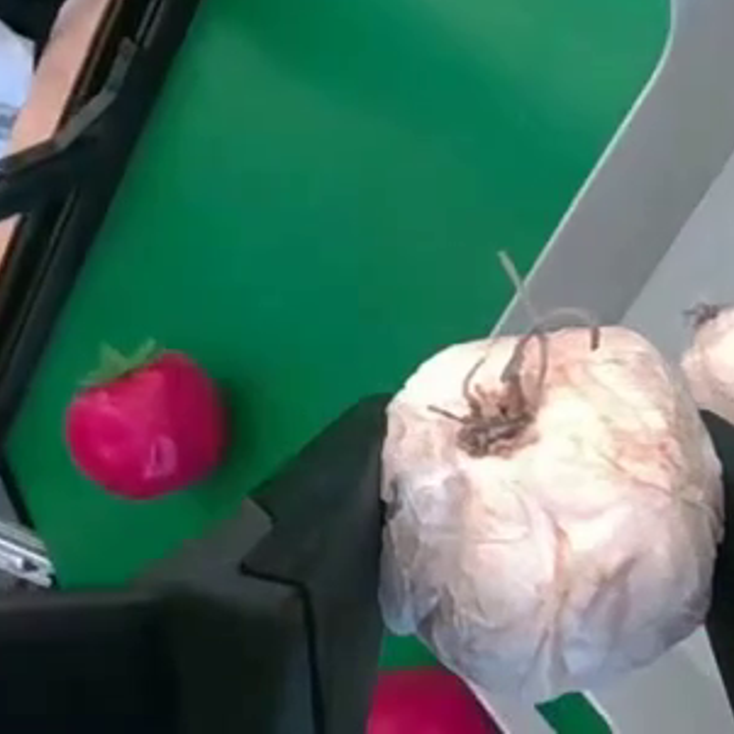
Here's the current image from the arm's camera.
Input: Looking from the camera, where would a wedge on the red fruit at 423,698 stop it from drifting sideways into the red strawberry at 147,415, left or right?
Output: Left
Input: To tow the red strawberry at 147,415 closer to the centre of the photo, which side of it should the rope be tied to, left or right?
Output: Right
